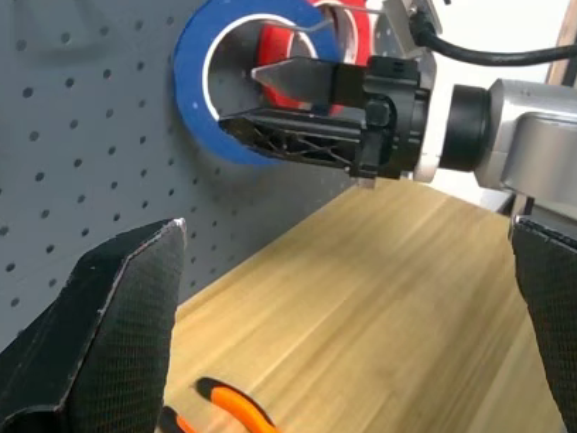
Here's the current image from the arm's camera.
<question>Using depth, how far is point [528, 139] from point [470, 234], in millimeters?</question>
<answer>~323 mm.</answer>
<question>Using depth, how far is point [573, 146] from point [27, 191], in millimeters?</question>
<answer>~289 mm.</answer>
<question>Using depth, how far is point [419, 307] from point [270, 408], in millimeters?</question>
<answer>~166 mm.</answer>
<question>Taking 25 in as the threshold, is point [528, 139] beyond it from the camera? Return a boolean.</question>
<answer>False</answer>
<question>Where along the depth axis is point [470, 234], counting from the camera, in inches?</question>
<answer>~23.2 in.</answer>
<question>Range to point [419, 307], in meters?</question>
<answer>~0.480 m.</answer>
